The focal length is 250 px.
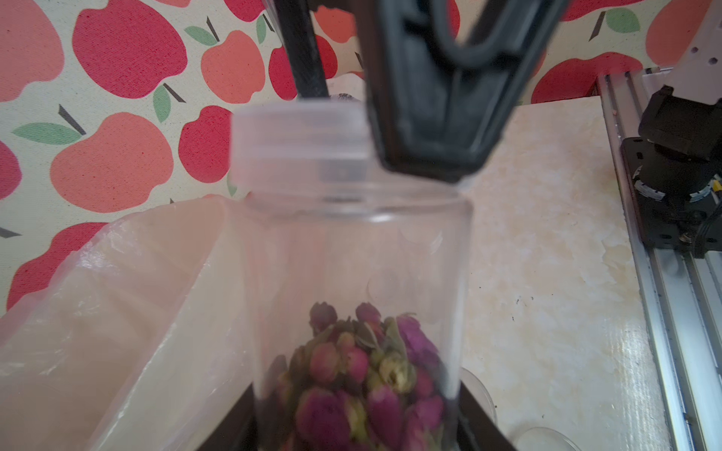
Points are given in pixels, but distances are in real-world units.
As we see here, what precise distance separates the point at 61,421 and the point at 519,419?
1.407 ft

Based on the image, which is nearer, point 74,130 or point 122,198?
point 74,130

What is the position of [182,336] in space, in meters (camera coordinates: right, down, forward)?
(-0.109, 0.068, 0.159)

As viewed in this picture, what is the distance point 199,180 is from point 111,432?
1.804 ft

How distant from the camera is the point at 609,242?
1.116 ft

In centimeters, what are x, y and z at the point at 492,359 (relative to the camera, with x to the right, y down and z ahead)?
(16.7, 15.8, 30.8)

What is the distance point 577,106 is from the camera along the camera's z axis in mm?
508

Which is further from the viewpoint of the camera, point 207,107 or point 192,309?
point 207,107

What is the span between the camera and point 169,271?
1.049ft

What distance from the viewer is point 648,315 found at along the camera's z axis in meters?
0.28

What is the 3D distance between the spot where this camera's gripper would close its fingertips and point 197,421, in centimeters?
12.4

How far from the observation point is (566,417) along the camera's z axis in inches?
10.14

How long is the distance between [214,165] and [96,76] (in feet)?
0.76

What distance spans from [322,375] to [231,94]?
72.9cm

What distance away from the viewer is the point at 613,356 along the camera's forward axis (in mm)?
273

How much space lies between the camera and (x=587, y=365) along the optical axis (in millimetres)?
275

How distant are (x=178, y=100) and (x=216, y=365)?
1.887 ft

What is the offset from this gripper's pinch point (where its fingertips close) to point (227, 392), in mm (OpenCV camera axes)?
(-82, 52, 66)

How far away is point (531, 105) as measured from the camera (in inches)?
21.95

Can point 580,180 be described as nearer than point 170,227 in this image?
No

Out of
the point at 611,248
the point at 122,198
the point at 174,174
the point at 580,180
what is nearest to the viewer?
the point at 611,248

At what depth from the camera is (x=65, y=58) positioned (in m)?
0.41

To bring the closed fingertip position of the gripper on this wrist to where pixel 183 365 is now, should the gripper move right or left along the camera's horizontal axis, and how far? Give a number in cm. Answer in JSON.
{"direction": "left", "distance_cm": 10.6}

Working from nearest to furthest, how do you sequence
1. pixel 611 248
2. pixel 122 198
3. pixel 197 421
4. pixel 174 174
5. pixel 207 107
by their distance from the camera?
pixel 197 421 < pixel 611 248 < pixel 122 198 < pixel 174 174 < pixel 207 107

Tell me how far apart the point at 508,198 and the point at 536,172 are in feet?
0.23

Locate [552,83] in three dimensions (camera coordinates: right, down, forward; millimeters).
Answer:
(444, -292, 570)

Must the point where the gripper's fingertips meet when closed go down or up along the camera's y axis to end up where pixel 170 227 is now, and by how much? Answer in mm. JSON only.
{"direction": "up", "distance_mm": 44}
